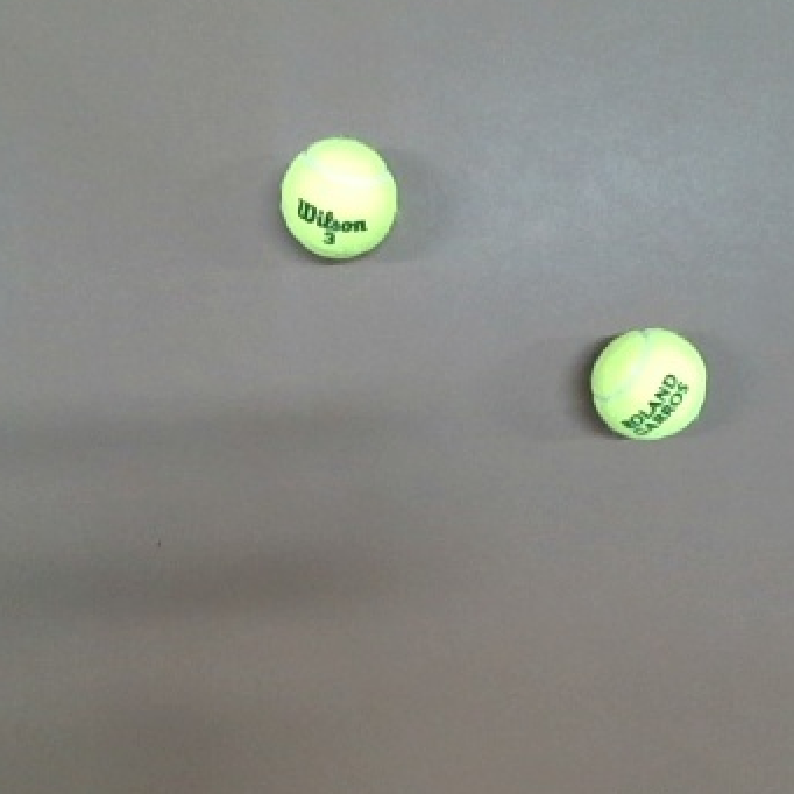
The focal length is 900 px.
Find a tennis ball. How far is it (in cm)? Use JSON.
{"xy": [338, 182], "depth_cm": 50.5}
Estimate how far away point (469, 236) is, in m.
0.567
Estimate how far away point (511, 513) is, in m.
0.607
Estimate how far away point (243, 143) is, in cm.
55.6
